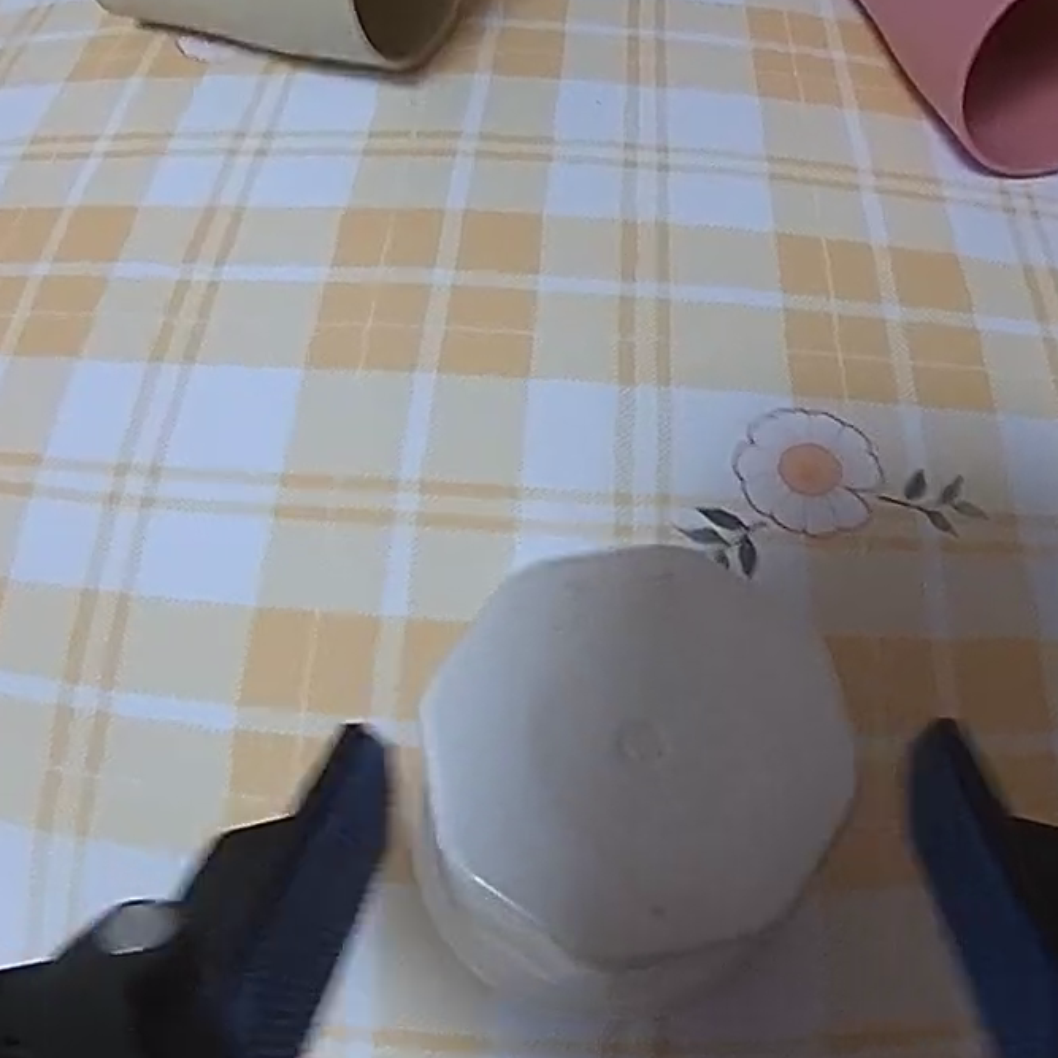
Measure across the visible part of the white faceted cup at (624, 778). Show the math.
Physical size ≈ 4.6 cm
Edges: (421, 778), (854, 778)
Size in pixels = 854 - 421 = 433 px
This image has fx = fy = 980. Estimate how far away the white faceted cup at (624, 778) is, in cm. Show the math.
Depth = focal length · physical size / size in pixels = 980 · 4.6 / 433 = 10.4 cm
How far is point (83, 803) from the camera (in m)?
0.15
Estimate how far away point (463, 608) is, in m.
0.18
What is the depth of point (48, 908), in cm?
13.9
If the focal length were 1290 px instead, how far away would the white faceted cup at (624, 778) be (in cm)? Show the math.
Depth = focal length · physical size / size in pixels = 1290 · 4.6 / 433 = 13.7 cm
